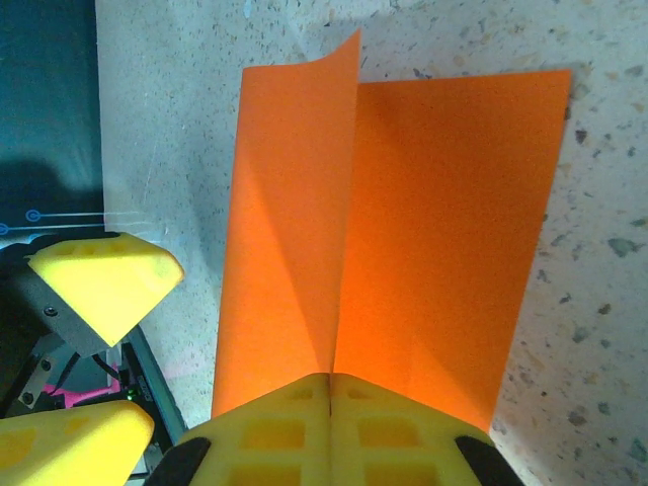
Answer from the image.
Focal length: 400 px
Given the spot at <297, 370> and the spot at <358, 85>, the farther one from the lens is the spot at <297, 370>.
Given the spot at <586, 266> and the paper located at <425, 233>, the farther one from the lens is the paper located at <425, 233>.
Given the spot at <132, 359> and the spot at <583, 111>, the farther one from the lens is the spot at <132, 359>.
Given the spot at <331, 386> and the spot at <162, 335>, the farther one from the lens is the spot at <162, 335>.
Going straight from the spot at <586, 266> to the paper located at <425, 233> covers 3.6 cm.
